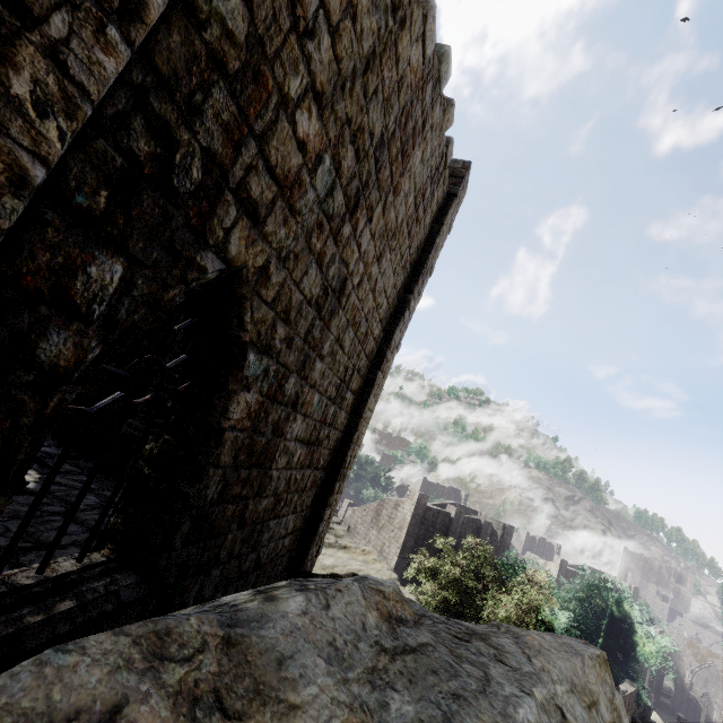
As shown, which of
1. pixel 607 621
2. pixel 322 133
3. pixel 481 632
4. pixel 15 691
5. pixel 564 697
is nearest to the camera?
pixel 15 691

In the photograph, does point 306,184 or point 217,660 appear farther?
point 306,184

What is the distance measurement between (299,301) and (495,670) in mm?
4106

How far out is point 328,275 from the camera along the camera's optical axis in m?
5.30

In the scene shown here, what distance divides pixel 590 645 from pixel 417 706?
3317 millimetres

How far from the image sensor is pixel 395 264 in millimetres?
8453

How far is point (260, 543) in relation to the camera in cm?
627

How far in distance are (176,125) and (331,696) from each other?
3342 mm

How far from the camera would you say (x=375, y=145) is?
521 cm

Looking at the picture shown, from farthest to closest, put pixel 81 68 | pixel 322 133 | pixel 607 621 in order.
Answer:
pixel 607 621, pixel 322 133, pixel 81 68

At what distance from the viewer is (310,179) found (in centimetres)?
396

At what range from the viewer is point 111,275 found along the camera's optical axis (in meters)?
2.25

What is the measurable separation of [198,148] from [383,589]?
11.9 ft

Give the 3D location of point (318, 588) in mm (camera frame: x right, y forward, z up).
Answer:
(-296, 2461, -1542)

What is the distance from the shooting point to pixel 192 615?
1.82 meters

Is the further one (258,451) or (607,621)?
(607,621)

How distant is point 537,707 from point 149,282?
3801 millimetres

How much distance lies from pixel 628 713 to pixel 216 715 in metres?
41.7

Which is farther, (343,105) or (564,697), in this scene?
(343,105)

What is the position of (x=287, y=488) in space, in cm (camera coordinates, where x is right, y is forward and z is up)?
(-136, 665, -234)

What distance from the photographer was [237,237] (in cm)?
323

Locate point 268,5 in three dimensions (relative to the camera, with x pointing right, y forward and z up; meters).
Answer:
(-0.68, 2.63, 2.60)

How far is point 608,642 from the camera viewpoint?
105ft
